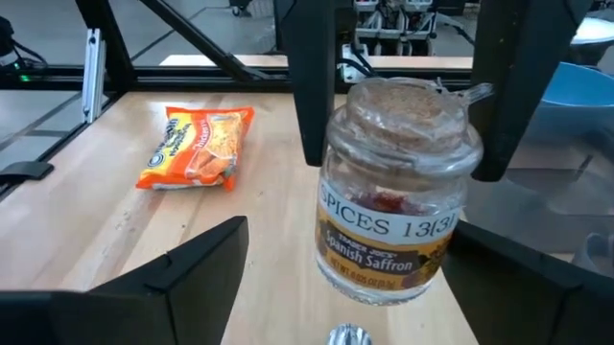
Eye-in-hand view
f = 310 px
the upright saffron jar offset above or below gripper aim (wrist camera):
2.7 centimetres up
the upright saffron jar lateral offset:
1.0 centimetres right
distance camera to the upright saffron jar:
7.1 centimetres
